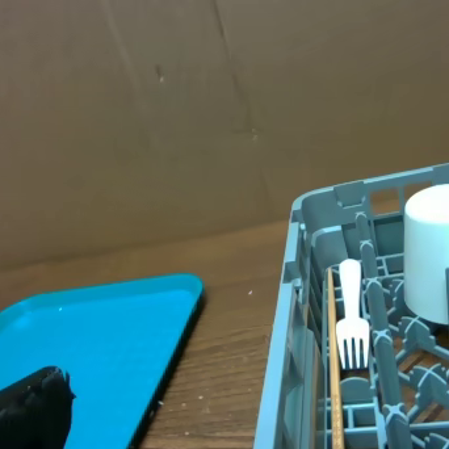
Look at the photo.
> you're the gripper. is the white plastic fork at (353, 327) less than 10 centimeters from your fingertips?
no
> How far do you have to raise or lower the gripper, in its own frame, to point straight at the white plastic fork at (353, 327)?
down by 13.1 centimeters
